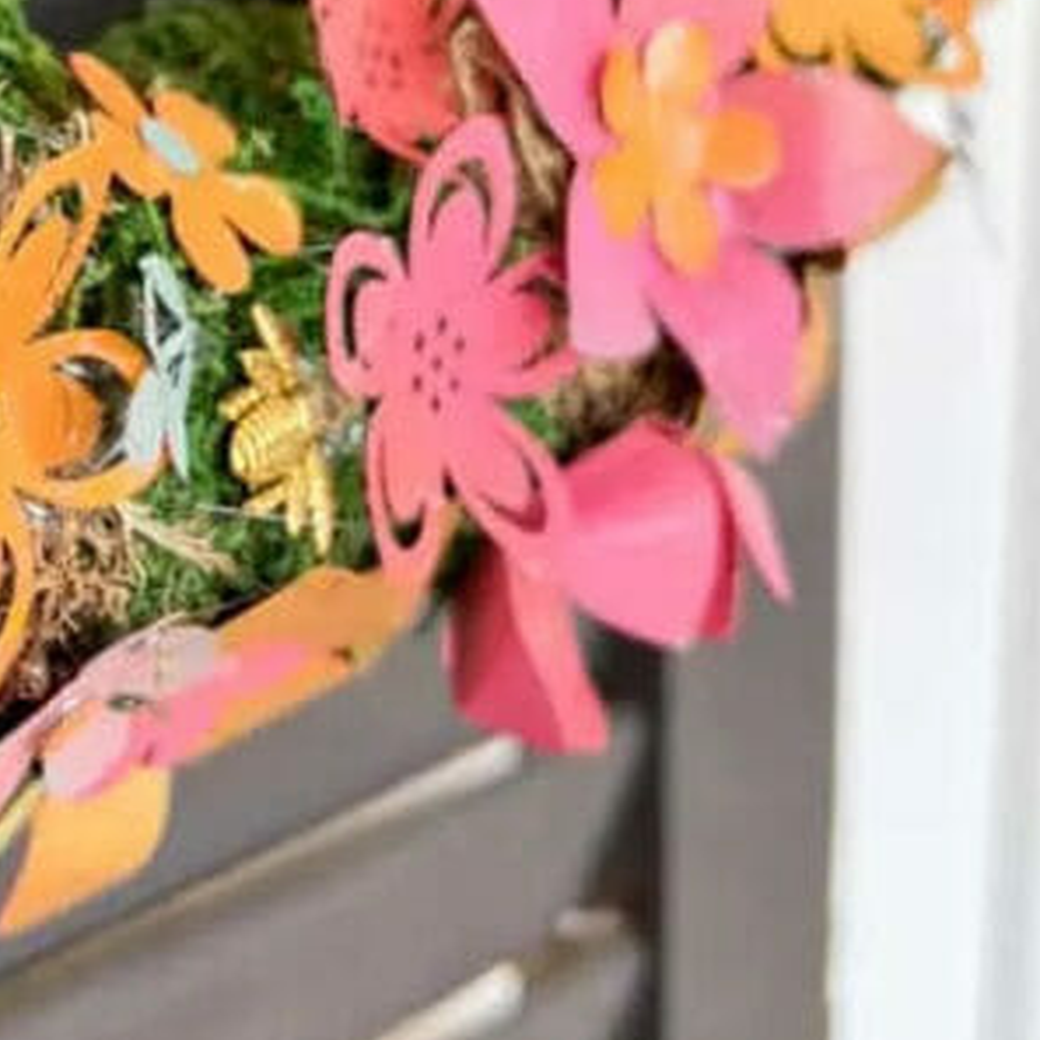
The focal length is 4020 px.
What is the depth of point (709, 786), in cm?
62.1
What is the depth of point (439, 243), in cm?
45.1
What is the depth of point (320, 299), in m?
0.444
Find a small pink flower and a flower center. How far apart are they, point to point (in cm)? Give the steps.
Small pink flower: pixel (691, 152), depth ≈ 48.4 cm
Flower center: pixel (674, 145), depth ≈ 48.2 cm
Difference across the image ≈ 0.3 cm
Depth difference = 48.4 - 48.2 = 0.2 cm
Total distance = √(difference across the image² + depth difference²) = √(0.3² + 0.2²) = 0.4 cm
